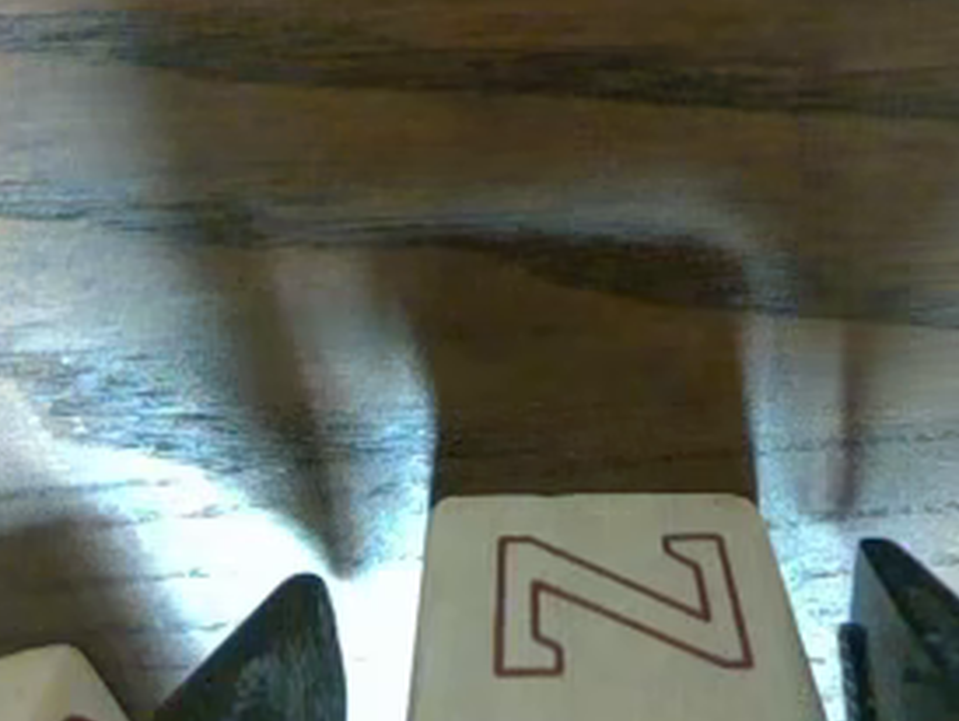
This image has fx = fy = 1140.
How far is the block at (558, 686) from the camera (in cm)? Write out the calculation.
Real size ≈ 2.9 cm
Endpoints: (414, 686), (813, 686)
Apparent size = 813 - 414 = 399 px
Distance = focal length × real size / apparent size = 1140 × 2.9 / 399 = 8.3 cm
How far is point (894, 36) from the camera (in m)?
0.086
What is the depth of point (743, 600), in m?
0.089
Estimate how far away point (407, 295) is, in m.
0.093
